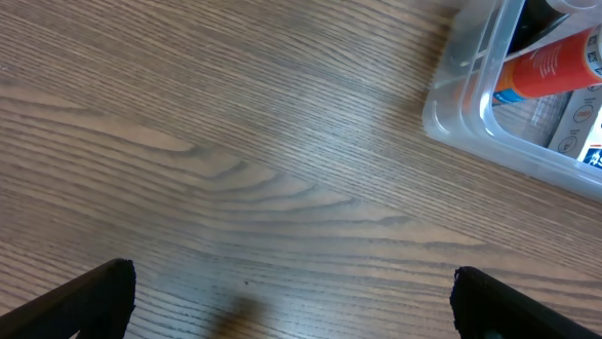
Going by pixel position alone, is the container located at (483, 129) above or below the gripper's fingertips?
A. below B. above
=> B
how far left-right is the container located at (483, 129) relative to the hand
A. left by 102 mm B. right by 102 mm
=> B
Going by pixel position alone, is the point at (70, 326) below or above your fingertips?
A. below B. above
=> A
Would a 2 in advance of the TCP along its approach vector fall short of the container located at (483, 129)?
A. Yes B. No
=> A
